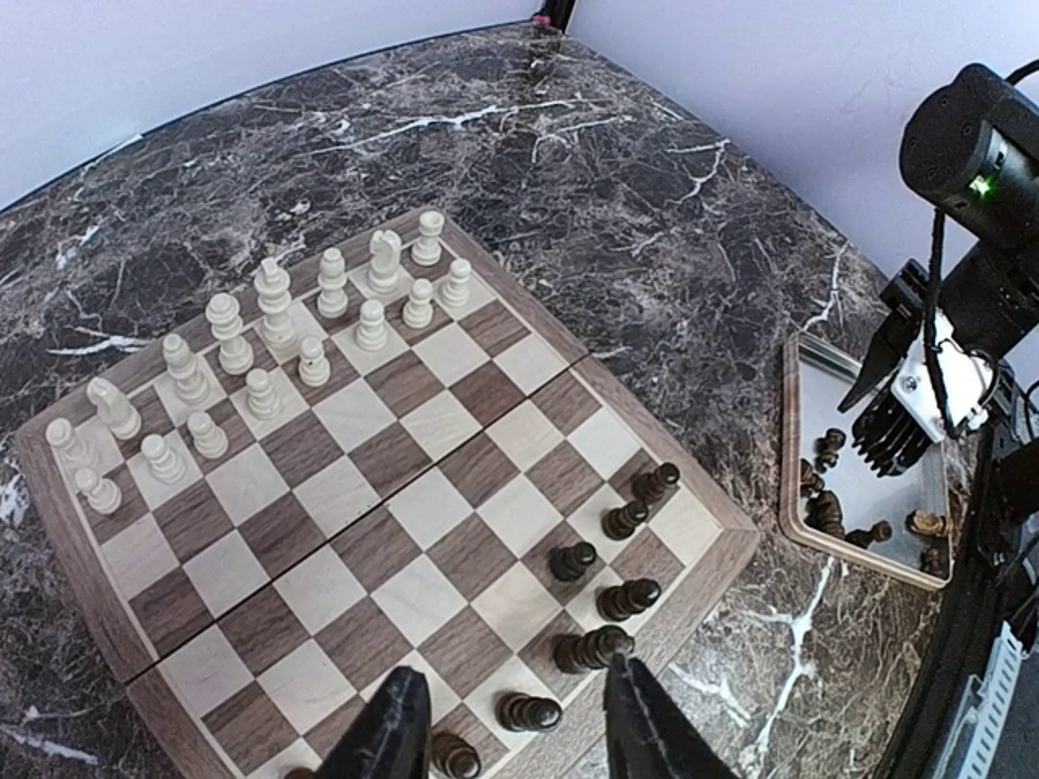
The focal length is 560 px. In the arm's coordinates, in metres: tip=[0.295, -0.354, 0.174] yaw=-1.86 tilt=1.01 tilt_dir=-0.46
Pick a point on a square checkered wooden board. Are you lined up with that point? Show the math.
Square checkered wooden board: pixel (369, 531)
Where the gripper would land, going straight down: (429, 699)
Offset right in the image ≈ -0.032 m
Offset up in the image ≈ 0.071 m
Image right, in the arm's axes = (cos(yaw), sin(yaw)) = (cos(-1.86), sin(-1.86)) = (-0.285, -0.958)
Image up, in the arm's axes = (-sin(yaw), cos(yaw)) = (0.958, -0.285)
Move = offset right × image right + offset up × image up = -0.032 × (-0.285, -0.958) + 0.071 × (0.958, -0.285) = (0.077, 0.010) m
Target = tip + move = (0.295, -0.354) + (0.077, 0.010) = (0.372, -0.344) m
Distance to move = √(0.077² + 0.010²) = 0.078 m
Lined up (within 0.02 m)? 0.078 ≥ 0.02, so no
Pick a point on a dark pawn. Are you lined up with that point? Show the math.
Dark pawn: pixel (629, 599)
Where the gripper would land, going straight down: (429, 699)
Offset right in the image ≈ 0.073 m
Offset up in the image ≈ 0.038 m
Image right, in the arm's axes = (cos(yaw), sin(yaw)) = (cos(-1.86), sin(-1.86)) = (-0.285, -0.958)
Image up, in the arm's axes = (-sin(yaw), cos(yaw)) = (0.958, -0.285)
Move = offset right × image right + offset up × image up = 0.073 × (-0.285, -0.958) + 0.038 × (0.958, -0.285) = (0.016, -0.081) m
Target = tip + move = (0.295, -0.354) + (0.016, -0.081) = (0.311, -0.435) m
Distance to move = √(0.016² + (-0.081)²) = 0.083 m
Lined up (within 0.02 m)? 0.083 ≥ 0.02, so no
